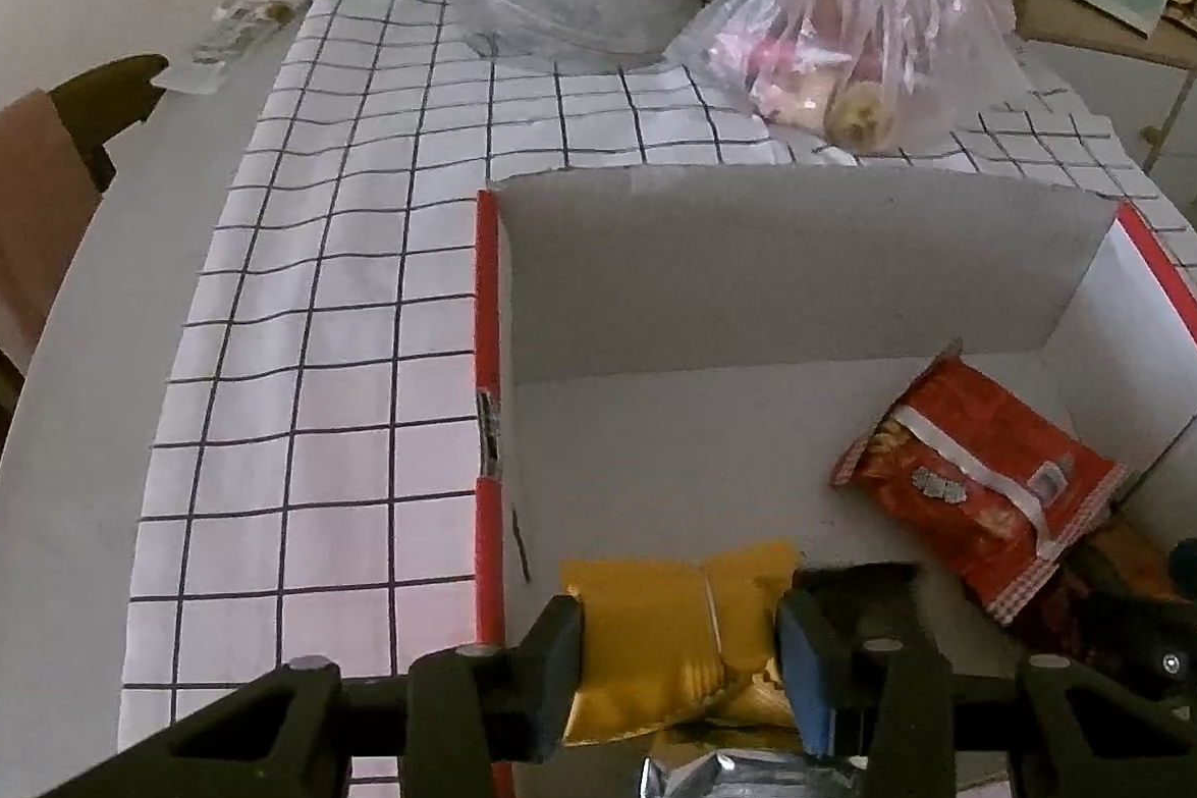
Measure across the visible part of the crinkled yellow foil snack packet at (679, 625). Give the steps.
True size ≈ 3.1 cm
Opposite edges: (673, 560), (689, 721)
Apparent size = √((689 - 673)² + (721 - 560)²) = 162 px
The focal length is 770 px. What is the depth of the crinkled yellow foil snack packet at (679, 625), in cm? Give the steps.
Depth = focal length × true size / apparent size = 770 × 3.1 / 162 = 14.7 cm
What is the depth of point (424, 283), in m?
0.367
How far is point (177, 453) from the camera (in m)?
0.294
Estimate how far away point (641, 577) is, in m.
0.142
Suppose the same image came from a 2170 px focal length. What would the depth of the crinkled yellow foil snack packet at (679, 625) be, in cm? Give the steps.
Depth = focal length × true size / apparent size = 2170 × 3.1 / 162 = 41.5 cm
